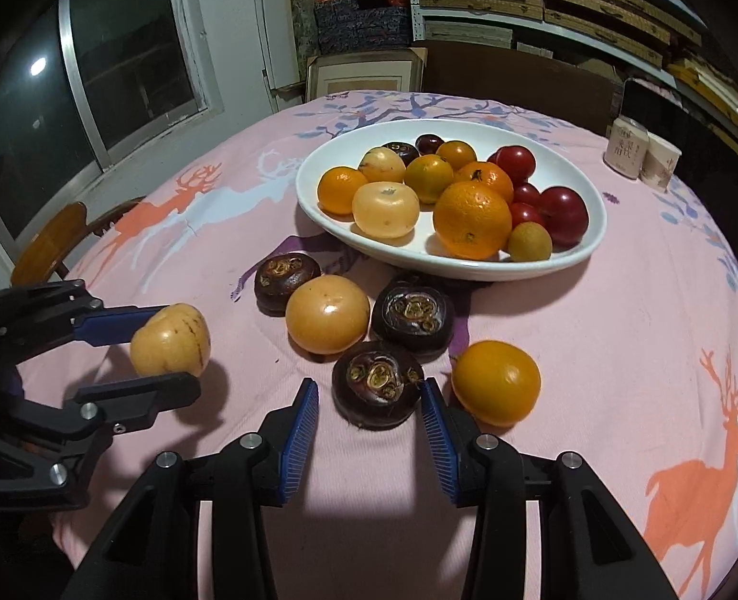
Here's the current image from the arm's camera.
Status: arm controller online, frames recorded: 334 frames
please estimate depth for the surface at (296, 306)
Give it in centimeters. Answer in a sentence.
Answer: Judging by eye, the surface at (296, 306) is 14.5 cm from the camera.
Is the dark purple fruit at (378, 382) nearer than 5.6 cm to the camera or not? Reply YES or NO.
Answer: NO
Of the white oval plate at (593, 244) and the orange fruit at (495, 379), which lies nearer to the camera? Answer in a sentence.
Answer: Between the white oval plate at (593, 244) and the orange fruit at (495, 379), the one more in the foreground is the orange fruit.
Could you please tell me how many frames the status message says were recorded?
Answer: 334 frames
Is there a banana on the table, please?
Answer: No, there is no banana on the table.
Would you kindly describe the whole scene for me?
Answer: A table covered with a pink cloth patterned with deer and branches holds a white dish of assorted fruit, with more round items lying in front of it. Two black grippers reach in from the left and the bottom, and the left one is holding a pale yellowish item. A window, a wooden chair and some shelving can be seen in the background.
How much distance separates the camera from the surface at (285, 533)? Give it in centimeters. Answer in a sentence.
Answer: The image puts the surface at (285, 533) at a depth of 9.5 cm.
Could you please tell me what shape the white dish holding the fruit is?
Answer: Oval
